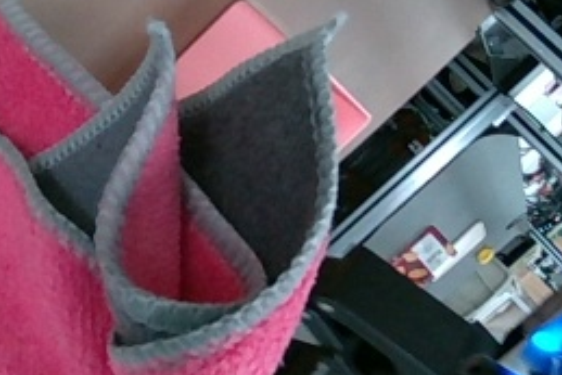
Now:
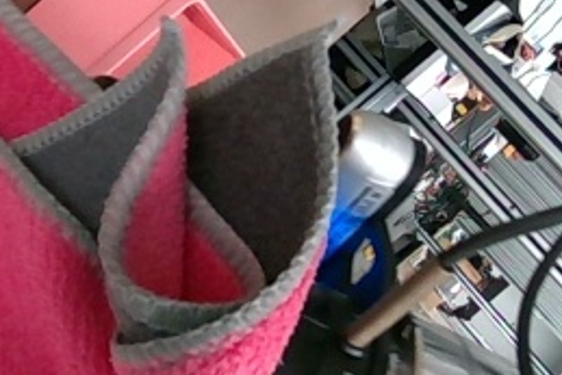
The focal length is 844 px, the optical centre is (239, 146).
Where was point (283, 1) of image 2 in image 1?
[389, 38]
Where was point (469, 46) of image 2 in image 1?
out of view
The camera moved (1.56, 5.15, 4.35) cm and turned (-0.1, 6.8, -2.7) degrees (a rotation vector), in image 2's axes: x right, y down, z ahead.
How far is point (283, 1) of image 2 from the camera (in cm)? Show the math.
In image 1: (389, 38)
Lens distortion: small
Corrected for the turn = (389, 38) rotated by (0.1, -6.8, 2.7) degrees = (292, 43)
Disparity in y = 43 - 1 = 42 px
Pixels from centre = 43 - 146 = -103 px
Depth = (focal length × move down - pixels from centre × move ahead) / disparity = (844 × 5.15 - (-103) × 4.35) / 42 = (4346.6 - (-448.05)) / 42 = 4794.65 / 42 = 114.2 cm
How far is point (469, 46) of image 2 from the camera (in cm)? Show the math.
In image 1: out of view, so can't triangulate
Estimated depth ≈ 134.6 cm
